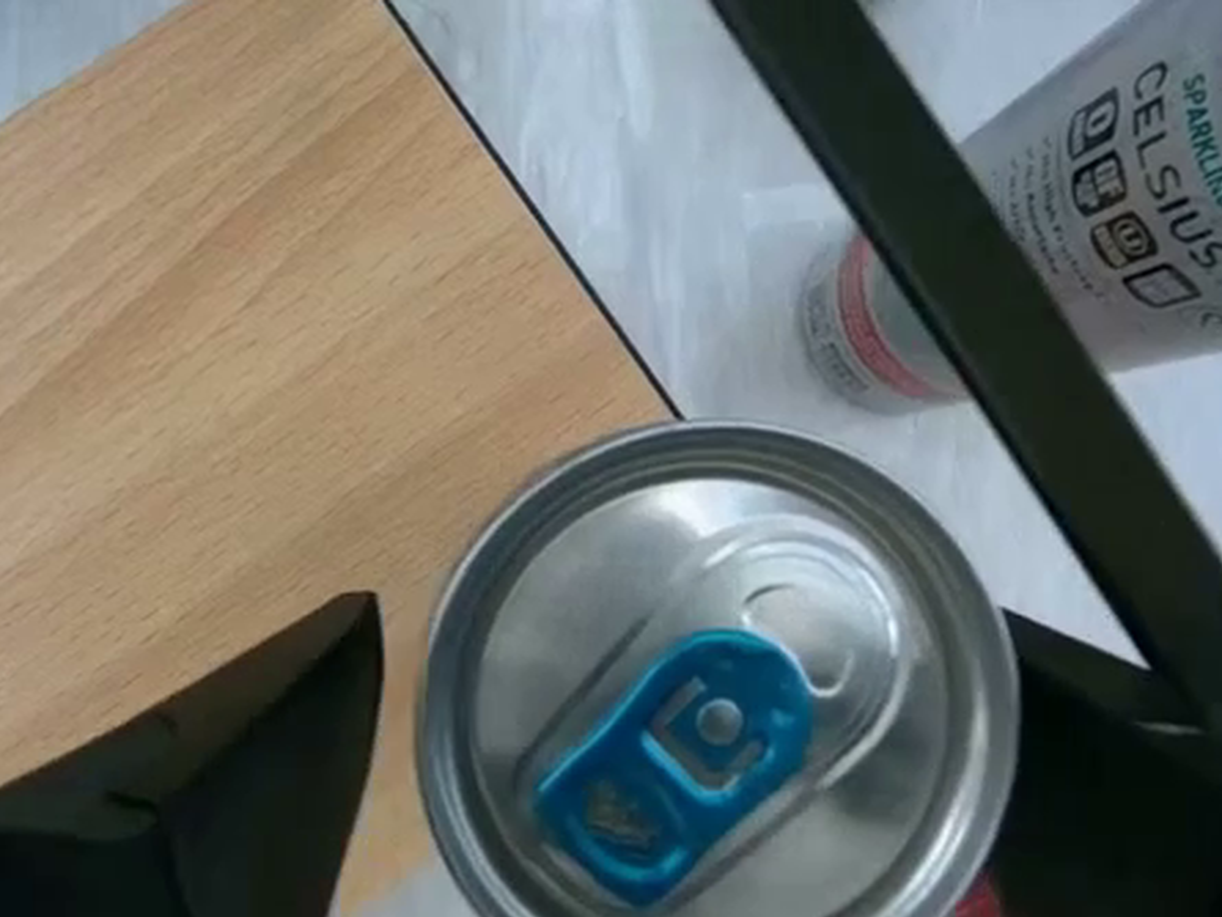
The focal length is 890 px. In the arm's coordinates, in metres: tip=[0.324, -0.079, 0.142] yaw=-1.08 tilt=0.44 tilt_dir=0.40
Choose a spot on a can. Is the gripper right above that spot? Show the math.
Can: pixel (715, 745)
Where the gripper would land: (643, 648)
Offset right in the picture ≈ 0.003 m
Offset up in the picture ≈ -0.006 m
Picture right, in the arm's axes = (cos(yaw), sin(yaw)) = (cos(-1.08), sin(-1.08)) = (0.471, -0.882)
Picture up, in the arm's axes = (-sin(yaw), cos(yaw)) = (0.882, 0.471)
Move = offset right × picture right + offset up × picture up = 0.003 × (0.471, -0.882) + (-0.006) × (0.882, 0.471) = (-0.004, -0.005) m
New position = tip + move = (0.324, -0.079) + (-0.004, -0.005) = (0.320, -0.084) m
Distance to move = √((-0.004)² + (-0.005)²) = 0.006 m
Lined up (within 0.02 m)? 0.006 < 0.02, so yes
